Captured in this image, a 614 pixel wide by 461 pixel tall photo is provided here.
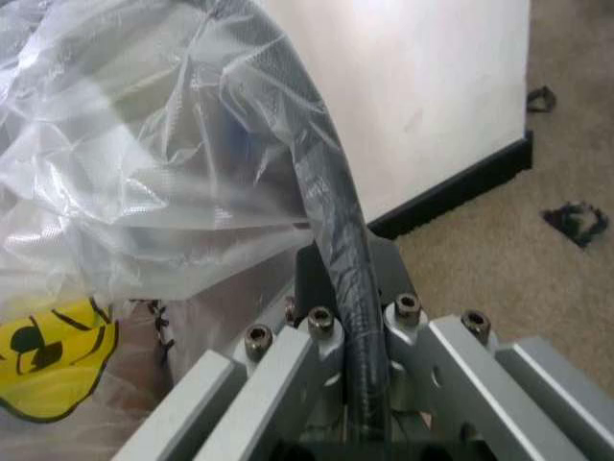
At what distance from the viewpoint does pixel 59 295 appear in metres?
0.145

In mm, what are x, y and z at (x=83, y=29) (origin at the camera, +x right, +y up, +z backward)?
(-82, 58, -116)

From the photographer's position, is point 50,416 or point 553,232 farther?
point 553,232

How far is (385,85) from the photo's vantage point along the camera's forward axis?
0.432 metres

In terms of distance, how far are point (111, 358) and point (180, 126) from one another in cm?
11.3

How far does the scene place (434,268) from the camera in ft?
1.658

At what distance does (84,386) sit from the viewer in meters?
0.160

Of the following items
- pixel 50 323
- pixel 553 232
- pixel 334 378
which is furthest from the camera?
pixel 553 232

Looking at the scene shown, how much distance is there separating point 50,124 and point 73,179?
0.059 ft

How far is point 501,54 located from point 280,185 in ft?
1.512

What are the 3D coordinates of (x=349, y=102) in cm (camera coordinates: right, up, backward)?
(6.5, 13.9, -43.6)

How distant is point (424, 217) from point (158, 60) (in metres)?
0.510

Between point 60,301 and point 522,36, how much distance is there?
0.553 metres

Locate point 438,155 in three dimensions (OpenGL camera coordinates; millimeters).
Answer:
(216, 95, -497)

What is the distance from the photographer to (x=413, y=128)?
468mm

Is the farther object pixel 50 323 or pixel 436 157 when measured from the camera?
pixel 436 157

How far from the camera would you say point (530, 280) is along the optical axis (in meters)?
0.432

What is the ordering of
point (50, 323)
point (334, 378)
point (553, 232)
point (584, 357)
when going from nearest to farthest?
point (334, 378) → point (50, 323) → point (584, 357) → point (553, 232)

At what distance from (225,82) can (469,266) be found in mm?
479

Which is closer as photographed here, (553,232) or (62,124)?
(62,124)

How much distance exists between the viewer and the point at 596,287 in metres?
0.393

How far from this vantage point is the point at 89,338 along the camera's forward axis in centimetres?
16.1

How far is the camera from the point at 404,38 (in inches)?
15.98
